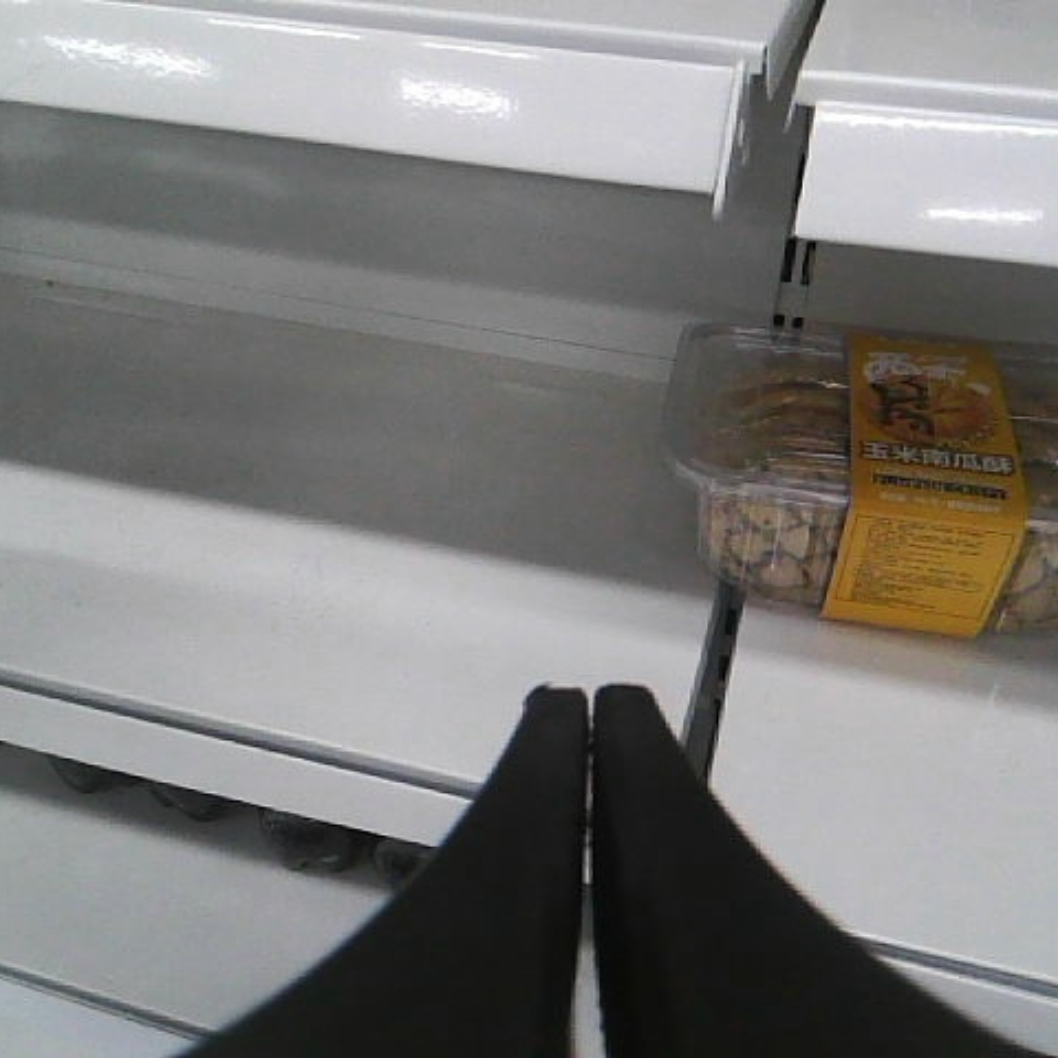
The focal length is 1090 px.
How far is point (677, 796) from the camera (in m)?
0.091
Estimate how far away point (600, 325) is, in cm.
70.5
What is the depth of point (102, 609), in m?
0.533
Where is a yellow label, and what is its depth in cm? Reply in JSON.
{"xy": [933, 530], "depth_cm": 46.7}
